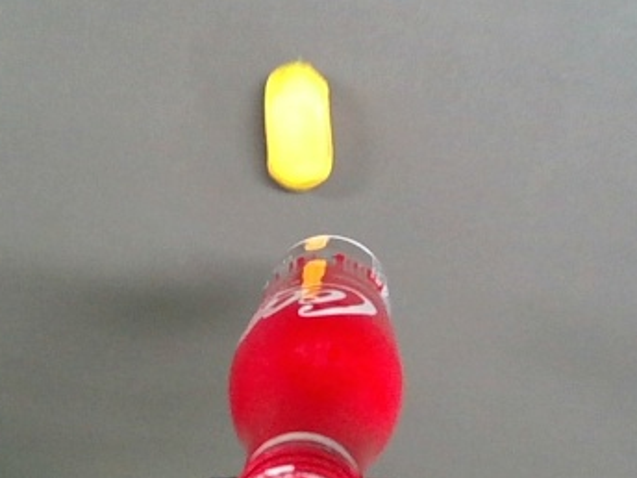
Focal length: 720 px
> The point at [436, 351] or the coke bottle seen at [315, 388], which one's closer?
The coke bottle seen at [315, 388].
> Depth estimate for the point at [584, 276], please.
53.5cm.
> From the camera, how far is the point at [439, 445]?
56.3cm.
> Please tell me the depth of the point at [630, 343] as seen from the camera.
54.7cm.
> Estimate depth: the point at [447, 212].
52.2cm.
